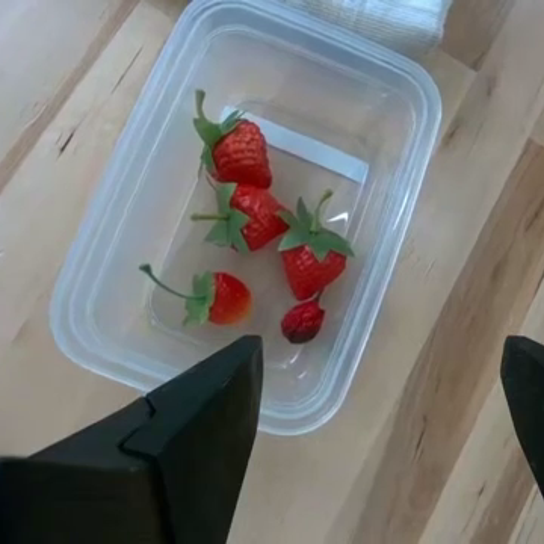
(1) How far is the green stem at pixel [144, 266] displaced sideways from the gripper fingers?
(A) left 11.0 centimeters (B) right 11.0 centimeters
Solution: A
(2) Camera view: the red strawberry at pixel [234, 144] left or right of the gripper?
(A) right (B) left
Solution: B
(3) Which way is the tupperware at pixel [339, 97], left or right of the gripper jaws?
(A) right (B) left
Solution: B
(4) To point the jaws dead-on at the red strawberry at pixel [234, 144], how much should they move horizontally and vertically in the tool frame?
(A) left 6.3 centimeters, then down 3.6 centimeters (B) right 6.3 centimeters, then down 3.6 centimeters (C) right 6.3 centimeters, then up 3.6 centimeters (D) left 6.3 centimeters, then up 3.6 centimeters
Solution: D
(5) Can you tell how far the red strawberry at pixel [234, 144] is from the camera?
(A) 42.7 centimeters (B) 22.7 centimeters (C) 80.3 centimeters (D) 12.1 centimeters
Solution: B
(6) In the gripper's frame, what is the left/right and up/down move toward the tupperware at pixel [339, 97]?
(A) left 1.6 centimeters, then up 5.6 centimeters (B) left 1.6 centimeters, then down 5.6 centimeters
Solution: A
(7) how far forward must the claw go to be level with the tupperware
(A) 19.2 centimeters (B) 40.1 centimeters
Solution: A
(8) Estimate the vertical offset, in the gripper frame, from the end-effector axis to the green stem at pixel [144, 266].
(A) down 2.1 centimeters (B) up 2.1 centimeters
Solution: A
